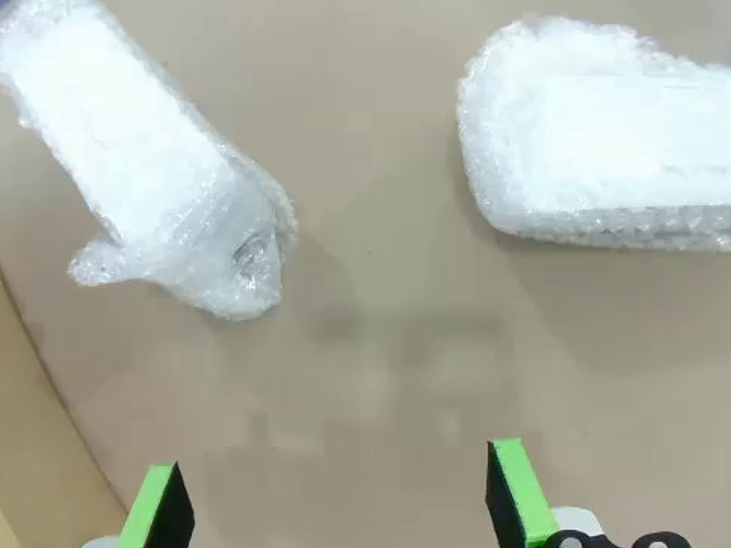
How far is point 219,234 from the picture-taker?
0.199 meters

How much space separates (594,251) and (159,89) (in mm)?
204

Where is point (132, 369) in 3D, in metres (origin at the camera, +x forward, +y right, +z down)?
(0.256, -0.117, 0.047)

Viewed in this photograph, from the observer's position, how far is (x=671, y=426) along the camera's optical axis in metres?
0.228

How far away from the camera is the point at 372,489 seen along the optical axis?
0.237m

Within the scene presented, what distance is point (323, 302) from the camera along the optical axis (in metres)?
0.253

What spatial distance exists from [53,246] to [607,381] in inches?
11.67

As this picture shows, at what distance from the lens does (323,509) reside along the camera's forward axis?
237 millimetres

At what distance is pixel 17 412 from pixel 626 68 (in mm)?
292

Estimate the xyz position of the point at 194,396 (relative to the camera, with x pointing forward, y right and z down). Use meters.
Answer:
(0.251, -0.082, 0.059)

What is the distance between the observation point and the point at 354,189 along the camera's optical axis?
261 mm

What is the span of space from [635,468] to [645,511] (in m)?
0.023

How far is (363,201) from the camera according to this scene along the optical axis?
0.851 ft

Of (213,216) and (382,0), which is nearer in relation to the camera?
(213,216)

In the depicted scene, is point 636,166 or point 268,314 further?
point 268,314

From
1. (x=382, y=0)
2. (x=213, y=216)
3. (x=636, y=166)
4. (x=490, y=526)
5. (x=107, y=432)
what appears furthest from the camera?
(x=382, y=0)

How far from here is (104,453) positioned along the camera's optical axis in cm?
25.0

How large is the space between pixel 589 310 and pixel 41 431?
0.870ft

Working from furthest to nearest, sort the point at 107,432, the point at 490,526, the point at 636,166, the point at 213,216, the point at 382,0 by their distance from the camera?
the point at 382,0 → the point at 107,432 → the point at 490,526 → the point at 213,216 → the point at 636,166

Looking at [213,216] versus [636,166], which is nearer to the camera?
[636,166]

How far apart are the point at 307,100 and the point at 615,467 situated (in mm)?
235

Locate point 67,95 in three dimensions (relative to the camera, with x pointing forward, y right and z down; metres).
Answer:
(0.198, -0.123, -0.077)

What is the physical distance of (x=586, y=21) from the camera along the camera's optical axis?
10.46 inches
